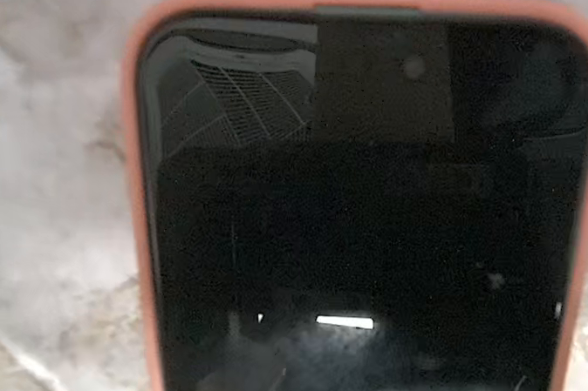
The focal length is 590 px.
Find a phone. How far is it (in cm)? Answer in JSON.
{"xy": [370, 138], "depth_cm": 8.9}
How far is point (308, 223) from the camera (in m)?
0.094
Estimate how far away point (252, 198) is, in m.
0.093
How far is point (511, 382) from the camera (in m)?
0.102
